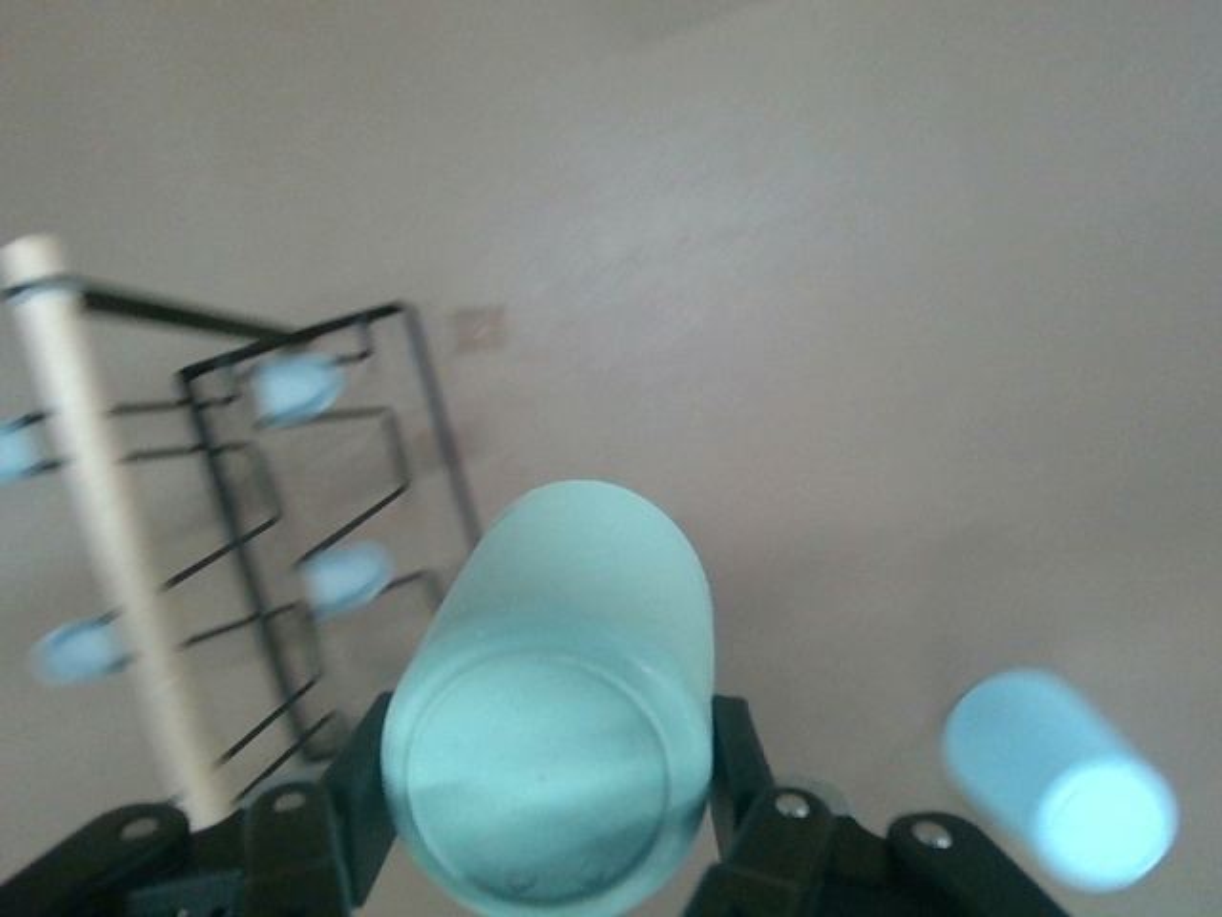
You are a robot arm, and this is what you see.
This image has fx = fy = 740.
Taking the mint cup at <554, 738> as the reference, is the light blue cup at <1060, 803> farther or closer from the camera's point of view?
farther

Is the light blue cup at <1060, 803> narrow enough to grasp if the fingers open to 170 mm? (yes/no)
yes

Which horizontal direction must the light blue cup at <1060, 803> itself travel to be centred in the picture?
left

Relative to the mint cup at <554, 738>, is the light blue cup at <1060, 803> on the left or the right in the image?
right

